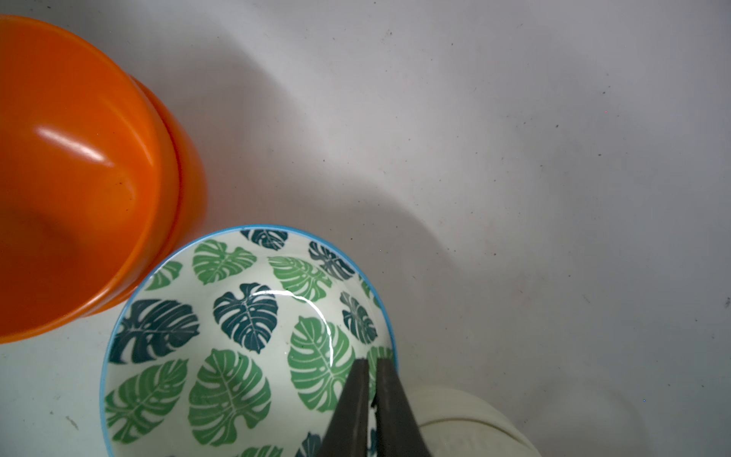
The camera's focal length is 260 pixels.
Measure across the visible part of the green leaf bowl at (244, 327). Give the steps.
Actual span ~ 12.0 cm
Opposite edges: (110, 341), (394, 341)
Span in pixels = 394 - 110 = 284 px
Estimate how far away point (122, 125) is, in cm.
12.5
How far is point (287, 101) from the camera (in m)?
0.176
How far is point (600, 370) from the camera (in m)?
0.195
